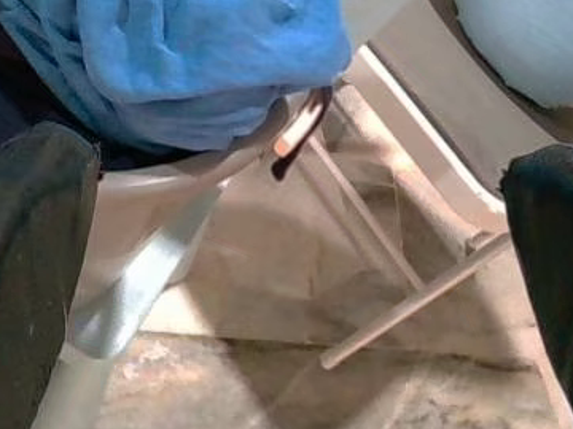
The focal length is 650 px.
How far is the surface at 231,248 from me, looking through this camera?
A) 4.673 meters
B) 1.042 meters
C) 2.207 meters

B

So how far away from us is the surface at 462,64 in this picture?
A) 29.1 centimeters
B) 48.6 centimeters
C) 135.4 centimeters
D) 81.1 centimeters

D

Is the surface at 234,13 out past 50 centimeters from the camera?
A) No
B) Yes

A

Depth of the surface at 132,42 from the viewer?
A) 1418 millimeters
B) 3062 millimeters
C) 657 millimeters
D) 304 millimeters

D

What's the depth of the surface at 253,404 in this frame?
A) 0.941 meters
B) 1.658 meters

A

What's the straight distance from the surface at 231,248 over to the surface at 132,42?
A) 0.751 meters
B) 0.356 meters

A

